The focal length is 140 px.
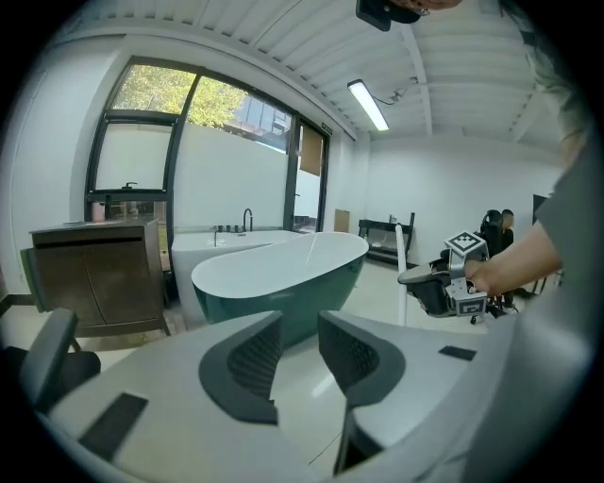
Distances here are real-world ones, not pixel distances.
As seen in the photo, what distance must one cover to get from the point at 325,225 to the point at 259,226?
226.9 centimetres

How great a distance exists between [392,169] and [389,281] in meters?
3.621

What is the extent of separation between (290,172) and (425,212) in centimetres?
415.6

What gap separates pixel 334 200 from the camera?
431.3 cm

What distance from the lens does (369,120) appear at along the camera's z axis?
11.490 ft

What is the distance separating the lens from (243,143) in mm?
2427

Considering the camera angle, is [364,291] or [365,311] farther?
[364,291]

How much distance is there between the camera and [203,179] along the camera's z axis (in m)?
2.067

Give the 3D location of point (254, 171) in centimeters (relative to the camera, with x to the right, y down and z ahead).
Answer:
(-107.0, -141.3, 273.7)

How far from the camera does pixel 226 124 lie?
2.099 metres

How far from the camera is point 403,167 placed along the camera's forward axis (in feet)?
12.521

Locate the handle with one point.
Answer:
(401, 250)

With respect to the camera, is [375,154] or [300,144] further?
[375,154]

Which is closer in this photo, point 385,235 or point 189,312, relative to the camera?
point 189,312

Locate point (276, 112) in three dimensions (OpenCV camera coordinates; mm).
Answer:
(-710, -3056, 2756)

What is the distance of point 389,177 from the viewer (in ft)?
13.651

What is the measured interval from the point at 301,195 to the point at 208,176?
7.657 feet

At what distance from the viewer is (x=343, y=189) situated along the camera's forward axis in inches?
173.17
